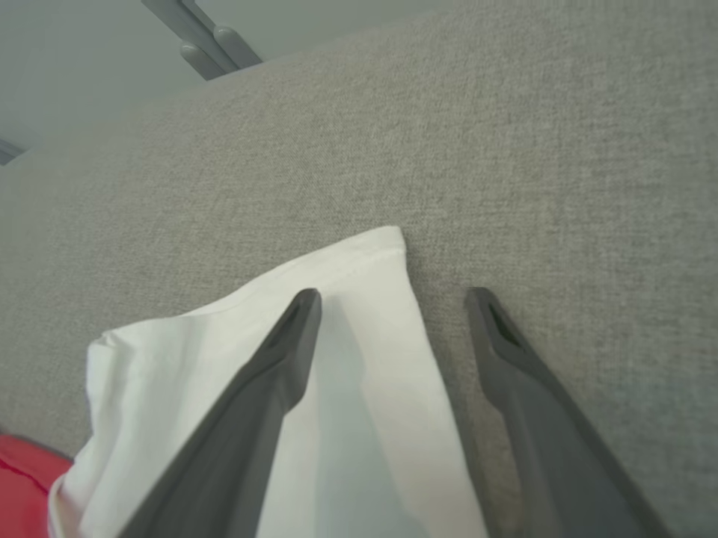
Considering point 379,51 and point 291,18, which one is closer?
point 379,51

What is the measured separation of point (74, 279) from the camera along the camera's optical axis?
0.204 metres

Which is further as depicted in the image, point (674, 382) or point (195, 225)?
point (195, 225)

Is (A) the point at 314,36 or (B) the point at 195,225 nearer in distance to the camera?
(B) the point at 195,225

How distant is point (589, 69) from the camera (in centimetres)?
10.7

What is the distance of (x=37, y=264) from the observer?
0.240 metres

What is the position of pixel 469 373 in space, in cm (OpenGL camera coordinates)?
(2.8, -2.7, -9.2)

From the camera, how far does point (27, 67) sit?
66.6cm

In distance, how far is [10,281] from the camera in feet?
0.832

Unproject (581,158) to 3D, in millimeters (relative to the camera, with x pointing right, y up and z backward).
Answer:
(61, 30, -97)

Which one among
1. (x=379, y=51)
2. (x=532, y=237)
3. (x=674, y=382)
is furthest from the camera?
(x=379, y=51)

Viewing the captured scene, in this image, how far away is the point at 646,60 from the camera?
10.0cm

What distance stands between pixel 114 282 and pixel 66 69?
0.717m

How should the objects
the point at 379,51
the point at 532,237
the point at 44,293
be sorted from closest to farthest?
the point at 532,237
the point at 379,51
the point at 44,293

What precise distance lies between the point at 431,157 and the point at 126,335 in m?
0.118

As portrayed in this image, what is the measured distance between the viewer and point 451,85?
5.14 inches

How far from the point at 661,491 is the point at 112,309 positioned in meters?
0.204

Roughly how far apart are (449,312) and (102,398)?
0.112 m

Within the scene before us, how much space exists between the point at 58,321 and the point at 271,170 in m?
0.141

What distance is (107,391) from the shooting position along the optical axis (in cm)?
12.0

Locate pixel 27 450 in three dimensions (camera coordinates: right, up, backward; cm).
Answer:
(-14.3, -7.8, -16.1)

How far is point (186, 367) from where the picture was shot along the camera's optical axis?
0.402 ft

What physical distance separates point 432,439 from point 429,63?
134 millimetres
